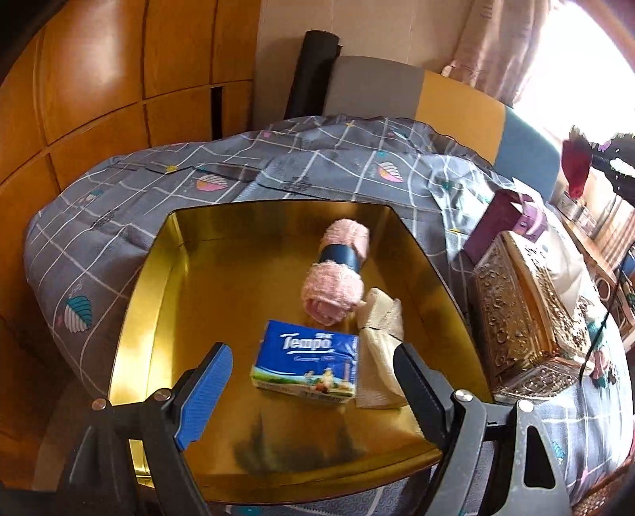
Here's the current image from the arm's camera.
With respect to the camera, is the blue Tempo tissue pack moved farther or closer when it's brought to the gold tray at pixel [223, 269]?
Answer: Farther.
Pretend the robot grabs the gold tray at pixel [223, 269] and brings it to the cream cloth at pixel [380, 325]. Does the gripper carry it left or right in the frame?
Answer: Right.
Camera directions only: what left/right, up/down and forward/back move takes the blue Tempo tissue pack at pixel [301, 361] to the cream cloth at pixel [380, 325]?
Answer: Right: 6.7 cm / up: 1.8 cm / forward: 3.5 cm.
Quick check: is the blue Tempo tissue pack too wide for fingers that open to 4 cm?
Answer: Yes.
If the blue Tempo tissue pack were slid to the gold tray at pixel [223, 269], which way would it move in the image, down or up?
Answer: Up.
